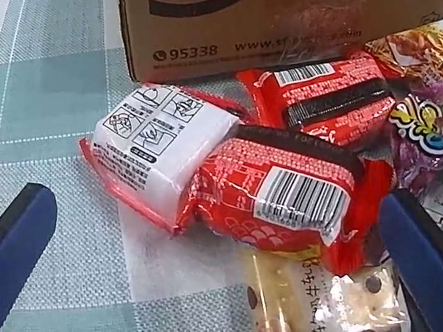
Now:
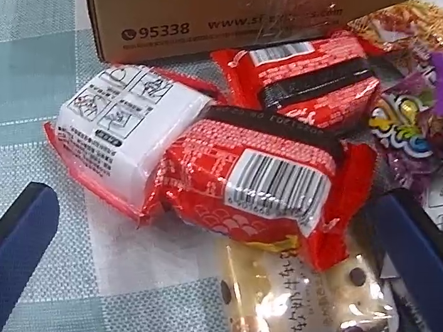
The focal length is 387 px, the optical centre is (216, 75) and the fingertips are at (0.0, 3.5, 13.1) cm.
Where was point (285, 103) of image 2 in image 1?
[307, 122]
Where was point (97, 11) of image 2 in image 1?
[130, 34]
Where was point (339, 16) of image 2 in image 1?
[357, 37]
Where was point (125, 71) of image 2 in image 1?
[157, 91]
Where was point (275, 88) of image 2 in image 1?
[298, 108]
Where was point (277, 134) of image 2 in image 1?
[302, 152]
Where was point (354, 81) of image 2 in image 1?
[372, 101]
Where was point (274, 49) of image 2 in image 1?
[297, 71]
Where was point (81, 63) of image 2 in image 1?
[112, 81]
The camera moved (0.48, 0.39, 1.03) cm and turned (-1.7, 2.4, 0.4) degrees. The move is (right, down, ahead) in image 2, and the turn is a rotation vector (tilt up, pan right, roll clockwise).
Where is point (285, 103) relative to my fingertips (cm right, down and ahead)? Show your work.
Same point in image 1: (307, 122)
Lens distortion: small
Without the rotation = (307, 122) rotated by (1.7, -2.4, -0.4) degrees = (290, 109)
Disparity in y = 109 - 103 = 6 px, too small to triangulate
Estimated depth ≈ 15.9 cm
Right of the camera = (x - centre x) * depth / focal length = (285 - 216) * 15.9 / 387 = 2.8 cm
Down from the camera = (y - centre y) * depth / focal length = (103 - 75) * 15.9 / 387 = 1.2 cm
Offset = (right, down, depth) - fingertips = (2.8, 1.2, 15.9) - (0.0, 3.5, 13.1) = (2.8, -2.3, 2.8) cm
Between the fingers? no
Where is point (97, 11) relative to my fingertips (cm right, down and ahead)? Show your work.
Same point in image 1: (130, 34)
Lens distortion: too large to triangulate
Estimated depth ≈ 15.8 cm
Right of the camera ≈ -5.1 cm
Down from the camera ≈ -2.7 cm
Offset = (right, down, depth) - fingertips = (-5.1, -2.7, 15.8) - (0.0, 3.5, 13.1) = (-5.1, -6.2, 2.7) cm
Between the fingers? no
